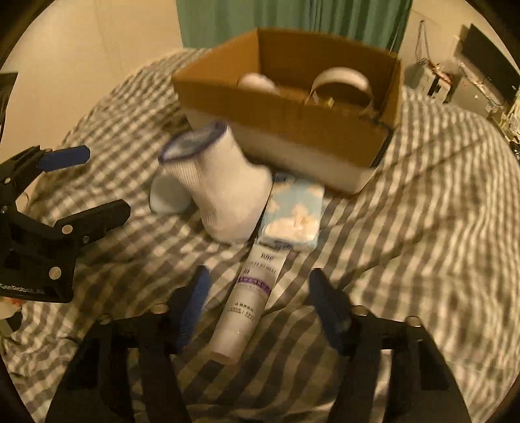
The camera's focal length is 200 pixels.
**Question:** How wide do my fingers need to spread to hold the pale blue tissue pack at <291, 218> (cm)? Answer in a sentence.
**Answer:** The estimated width of the pale blue tissue pack at <291, 218> is 5.2 centimeters.

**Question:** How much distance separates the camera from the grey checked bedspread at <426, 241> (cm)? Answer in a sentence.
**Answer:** In camera coordinates, the grey checked bedspread at <426, 241> has a depth of 13.2 centimeters.

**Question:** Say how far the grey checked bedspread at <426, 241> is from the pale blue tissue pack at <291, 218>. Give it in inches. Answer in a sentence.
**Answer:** Measured in 3D, the distance from the grey checked bedspread at <426, 241> to the pale blue tissue pack at <291, 218> is 5.1 inches.

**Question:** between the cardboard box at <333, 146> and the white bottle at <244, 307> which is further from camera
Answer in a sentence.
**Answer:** Between the white bottle at <244, 307> and the cardboard box at <333, 146>, the one that lies farther from the camera is the cardboard box.

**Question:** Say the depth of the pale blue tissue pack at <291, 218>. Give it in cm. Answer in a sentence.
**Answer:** The z-distance from the camera to the pale blue tissue pack at <291, 218> is 17.9 centimeters.

